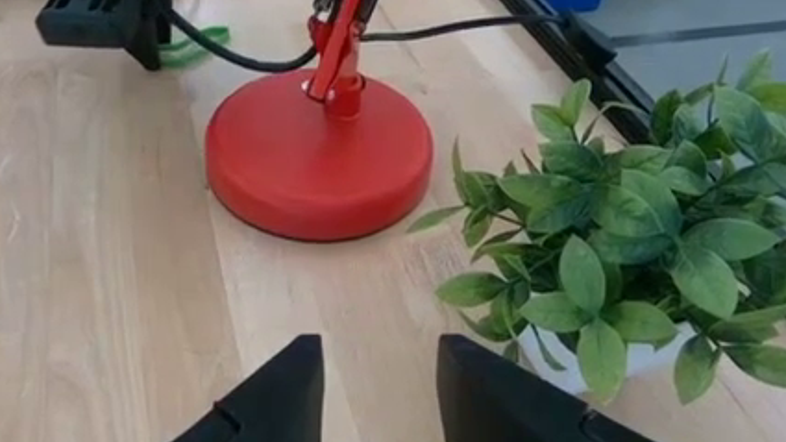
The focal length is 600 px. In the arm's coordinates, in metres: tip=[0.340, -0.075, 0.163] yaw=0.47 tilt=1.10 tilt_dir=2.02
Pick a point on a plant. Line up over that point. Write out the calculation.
Plant: pixel (642, 239)
Going straight down, the gripper lands: below the picture
Gap right in the picture ≈ 0.094 m
Gap up in the picture ≈ 0.073 m
Picture right, in the arm's axes = (cos(yaw), sin(yaw)) = (cos(0.47), sin(0.47)) = (0.892, 0.453)
Picture up, in the arm's axes = (-sin(yaw), cos(yaw)) = (-0.453, 0.892)
Move = gap right × picture right + gap up × picture up = 0.094 × (0.892, 0.453) + 0.073 × (-0.453, 0.892) = (0.051, 0.108) m
Target = tip + move = (0.340, -0.075) + (0.051, 0.108) = (0.391, 0.033) m
Length of the move = √(0.051² + 0.108²) = 0.119 m
Lined up before the move (within 0.02 m)? 0.119 ≥ 0.02, so no
